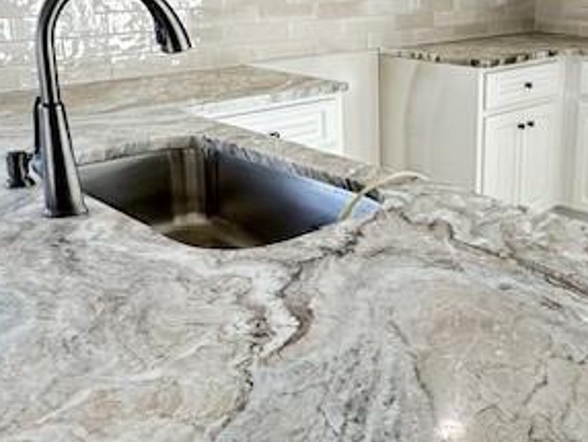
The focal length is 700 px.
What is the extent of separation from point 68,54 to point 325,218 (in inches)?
61.5

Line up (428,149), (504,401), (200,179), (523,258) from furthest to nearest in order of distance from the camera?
(428,149) > (200,179) > (523,258) > (504,401)

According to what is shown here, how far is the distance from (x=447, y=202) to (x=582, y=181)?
2510 millimetres

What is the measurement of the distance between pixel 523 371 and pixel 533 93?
2.74 metres

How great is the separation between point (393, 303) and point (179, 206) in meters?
1.00

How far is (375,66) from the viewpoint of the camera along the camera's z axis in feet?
11.0

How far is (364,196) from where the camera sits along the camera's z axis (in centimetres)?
123

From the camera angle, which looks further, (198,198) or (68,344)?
(198,198)

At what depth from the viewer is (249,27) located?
2.91 m

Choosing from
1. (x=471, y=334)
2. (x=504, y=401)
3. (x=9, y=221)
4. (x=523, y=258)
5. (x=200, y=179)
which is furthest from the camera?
(x=200, y=179)

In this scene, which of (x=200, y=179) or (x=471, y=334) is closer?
(x=471, y=334)

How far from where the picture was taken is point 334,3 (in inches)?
123

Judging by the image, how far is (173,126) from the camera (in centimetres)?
182

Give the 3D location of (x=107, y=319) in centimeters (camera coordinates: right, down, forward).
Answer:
(-20, 11, 86)

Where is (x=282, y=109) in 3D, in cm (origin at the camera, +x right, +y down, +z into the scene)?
(-3, -39, 243)

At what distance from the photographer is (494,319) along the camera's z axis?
78cm

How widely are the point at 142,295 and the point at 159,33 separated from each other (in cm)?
45

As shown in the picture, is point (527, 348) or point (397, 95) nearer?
point (527, 348)

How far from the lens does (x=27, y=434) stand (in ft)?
2.20

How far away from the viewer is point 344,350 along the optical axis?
2.44 feet

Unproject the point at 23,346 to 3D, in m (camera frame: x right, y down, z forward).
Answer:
(-0.28, 0.13, 0.82)

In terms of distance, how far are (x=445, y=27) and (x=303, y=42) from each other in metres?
0.91

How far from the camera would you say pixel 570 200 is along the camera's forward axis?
3430 mm
